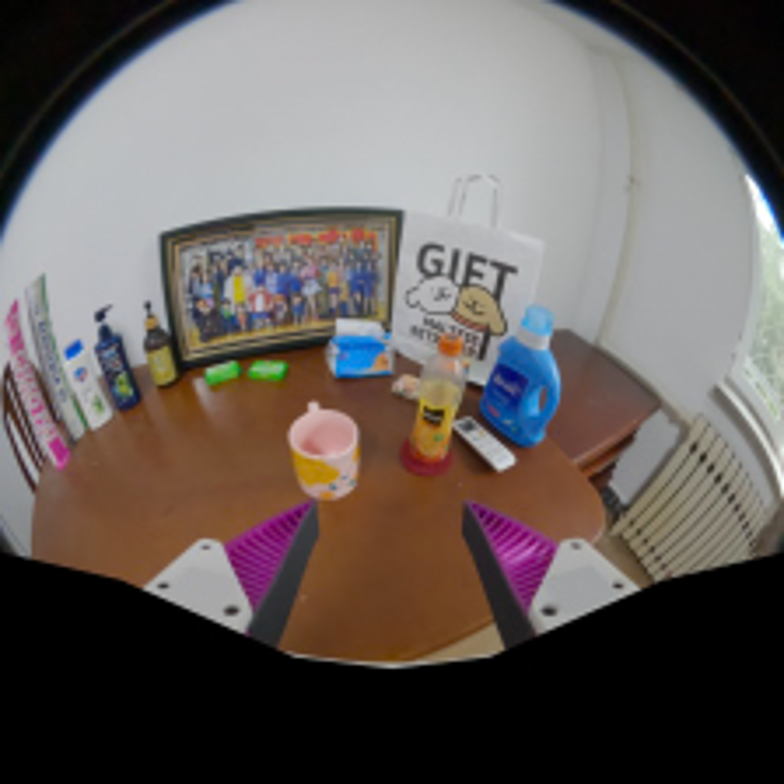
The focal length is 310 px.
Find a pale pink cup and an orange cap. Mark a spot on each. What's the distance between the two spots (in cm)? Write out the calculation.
Pale pink cup: pixel (323, 442), depth ≈ 46.2 cm
Orange cap: pixel (449, 344), depth ≈ 37.3 cm
Gap across the image ≈ 22.5 cm
Depth gap = 46.2 − 37.3 = 8.9 cm
Distance = √(gap across the image² + depth gap²) = √(22.5² + 8.9²) = 24.2 cm
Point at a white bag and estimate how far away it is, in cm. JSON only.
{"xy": [474, 281], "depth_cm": 58.6}
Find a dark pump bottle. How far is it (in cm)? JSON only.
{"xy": [159, 351], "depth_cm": 52.4}
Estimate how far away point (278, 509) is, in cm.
39.5
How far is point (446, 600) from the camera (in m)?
0.31
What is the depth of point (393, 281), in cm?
79.6
